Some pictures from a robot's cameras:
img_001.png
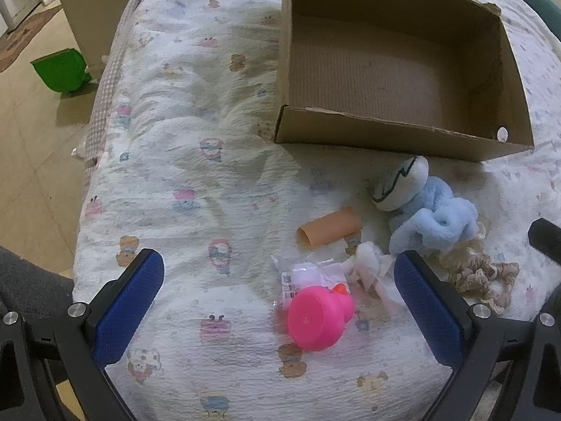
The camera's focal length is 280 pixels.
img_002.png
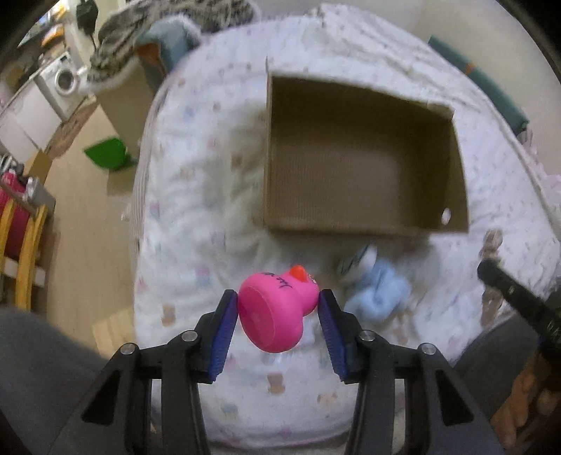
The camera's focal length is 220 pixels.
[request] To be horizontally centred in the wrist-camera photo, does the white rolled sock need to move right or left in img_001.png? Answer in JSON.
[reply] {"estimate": "left"}
